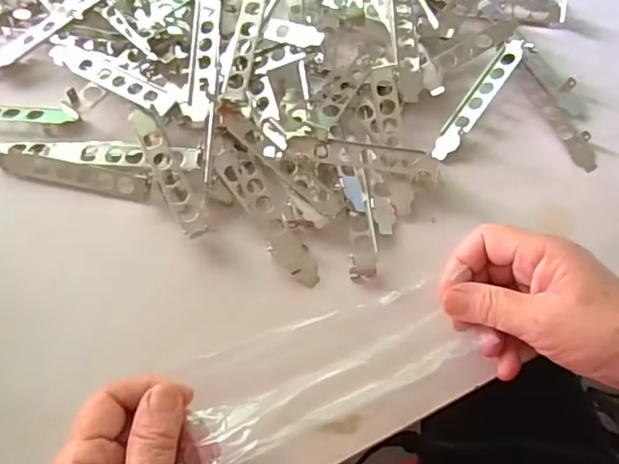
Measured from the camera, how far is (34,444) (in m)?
0.40

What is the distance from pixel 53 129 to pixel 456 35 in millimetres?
331

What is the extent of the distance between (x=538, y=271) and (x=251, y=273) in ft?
0.64

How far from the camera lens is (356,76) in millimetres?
437

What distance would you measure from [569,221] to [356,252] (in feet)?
0.52

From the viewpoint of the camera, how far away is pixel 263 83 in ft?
1.45

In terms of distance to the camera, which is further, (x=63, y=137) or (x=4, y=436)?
(x=63, y=137)

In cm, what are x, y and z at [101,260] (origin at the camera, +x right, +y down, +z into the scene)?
(-14.9, 1.9, 42.9)

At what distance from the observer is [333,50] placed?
0.46 meters

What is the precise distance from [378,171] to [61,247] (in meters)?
0.24

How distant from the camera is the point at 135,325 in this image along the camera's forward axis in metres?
0.41

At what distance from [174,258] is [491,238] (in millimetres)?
223

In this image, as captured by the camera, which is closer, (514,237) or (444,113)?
(514,237)

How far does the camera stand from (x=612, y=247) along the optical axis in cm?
39.0

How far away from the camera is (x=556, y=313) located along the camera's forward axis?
31.1 centimetres

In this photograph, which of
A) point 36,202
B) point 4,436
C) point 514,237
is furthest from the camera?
point 36,202

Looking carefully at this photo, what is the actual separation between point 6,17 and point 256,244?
294 millimetres

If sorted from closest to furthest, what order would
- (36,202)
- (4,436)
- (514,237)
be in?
(514,237), (4,436), (36,202)

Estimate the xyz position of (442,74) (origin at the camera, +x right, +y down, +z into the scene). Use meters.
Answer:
(0.107, -0.127, 0.438)

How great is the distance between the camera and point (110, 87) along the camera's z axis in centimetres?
44.3

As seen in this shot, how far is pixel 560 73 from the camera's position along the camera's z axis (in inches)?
17.18

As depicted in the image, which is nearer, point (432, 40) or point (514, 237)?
point (514, 237)

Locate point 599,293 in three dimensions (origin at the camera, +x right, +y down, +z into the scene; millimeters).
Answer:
(161, 34, 306)
